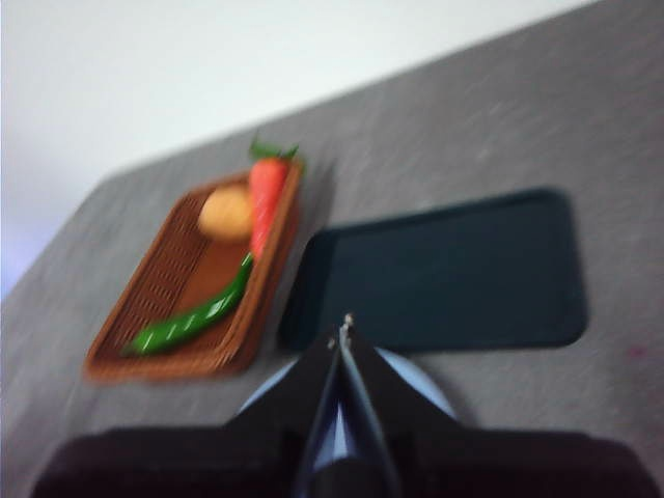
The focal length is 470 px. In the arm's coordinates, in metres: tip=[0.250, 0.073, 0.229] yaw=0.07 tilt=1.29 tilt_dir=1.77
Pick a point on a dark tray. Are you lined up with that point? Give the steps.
Dark tray: pixel (446, 270)
Spot straight below the gripper: below the image
Error right in the image ≈ 0.019 m
Error up in the image ≈ 0.225 m
Image right, in the arm's axes = (cos(yaw), sin(yaw)) = (cos(0.07), sin(0.07)) = (0.998, 0.070)
Image up, in the arm's axes = (-sin(yaw), cos(yaw)) = (-0.070, 0.998)
Move = error right × image right + error up × image up = 0.019 × (0.998, 0.070) + 0.225 × (-0.070, 0.998) = (0.003, 0.226) m
Goal = tip + move = (0.250, 0.073) + (0.003, 0.226) = (0.253, 0.299) m
Distance to move = √(0.003² + 0.226²) = 0.226 m
Lined up (within 0.02 m)? 0.226 ≥ 0.02, so no
